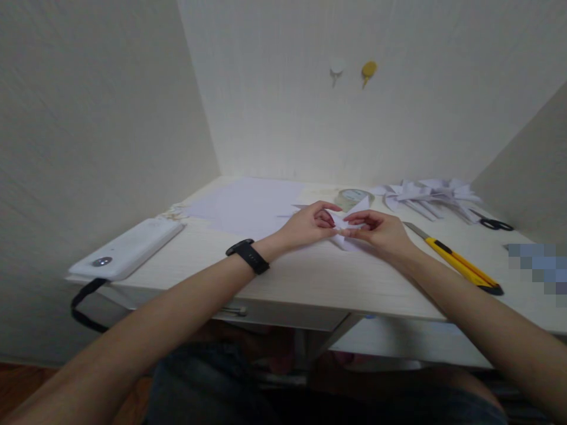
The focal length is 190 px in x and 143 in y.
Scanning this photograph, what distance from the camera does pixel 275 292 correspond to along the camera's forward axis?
0.911 ft

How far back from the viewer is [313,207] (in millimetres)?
302

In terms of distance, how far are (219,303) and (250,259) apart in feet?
0.239

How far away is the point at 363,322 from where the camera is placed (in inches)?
18.87

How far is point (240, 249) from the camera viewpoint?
10.08 inches

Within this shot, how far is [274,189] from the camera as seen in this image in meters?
0.588

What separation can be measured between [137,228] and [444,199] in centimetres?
69.2

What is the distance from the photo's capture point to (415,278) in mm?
253

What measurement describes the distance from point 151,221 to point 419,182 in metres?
0.659

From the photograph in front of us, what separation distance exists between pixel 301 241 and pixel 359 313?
15.8 cm

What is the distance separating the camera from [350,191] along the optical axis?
0.484 meters

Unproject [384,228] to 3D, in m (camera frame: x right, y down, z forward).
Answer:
(0.156, 0.033, 0.275)

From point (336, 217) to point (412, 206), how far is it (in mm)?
297

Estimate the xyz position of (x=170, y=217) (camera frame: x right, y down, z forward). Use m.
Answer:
(-0.232, 0.014, 0.410)

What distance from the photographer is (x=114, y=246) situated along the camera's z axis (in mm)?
302

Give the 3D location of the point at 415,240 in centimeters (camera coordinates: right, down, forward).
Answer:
(27.7, 7.7, 36.7)

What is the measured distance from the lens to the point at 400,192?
49.8 centimetres
